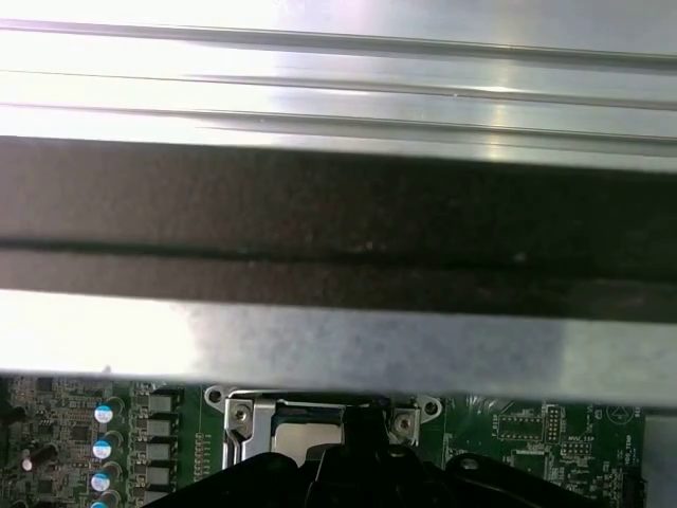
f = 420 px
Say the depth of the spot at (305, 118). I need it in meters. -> Approximately 0.202 meters
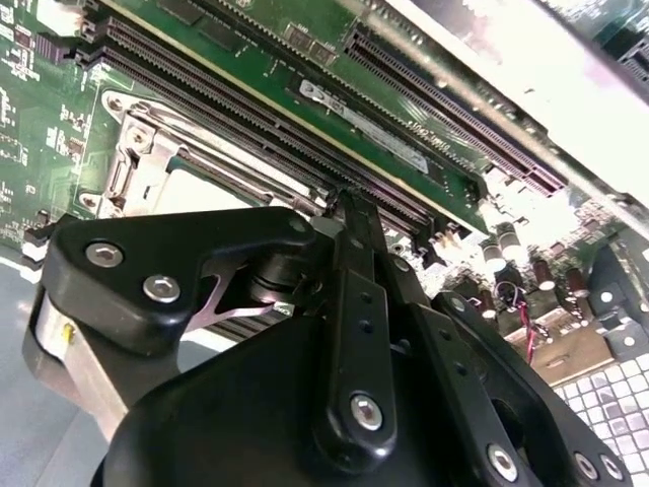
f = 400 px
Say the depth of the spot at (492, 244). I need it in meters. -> Approximately 0.172 meters
